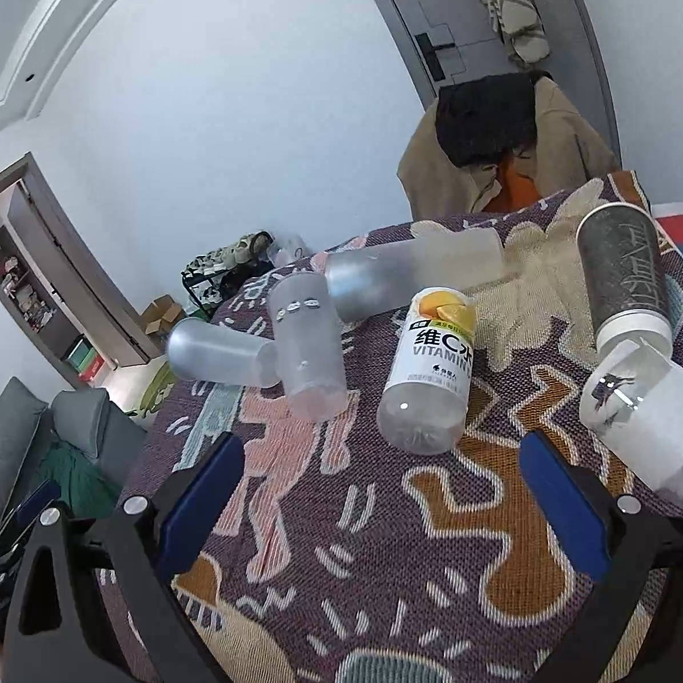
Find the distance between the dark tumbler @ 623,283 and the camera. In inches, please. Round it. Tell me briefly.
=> The camera is separated from the dark tumbler @ 623,283 by 8 inches.
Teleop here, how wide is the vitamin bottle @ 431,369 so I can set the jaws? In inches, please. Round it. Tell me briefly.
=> For the vitamin bottle @ 431,369, the width is 2 inches.
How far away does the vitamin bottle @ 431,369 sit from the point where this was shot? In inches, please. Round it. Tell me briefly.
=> Along the camera's viewing axis, the vitamin bottle @ 431,369 is 9 inches out.
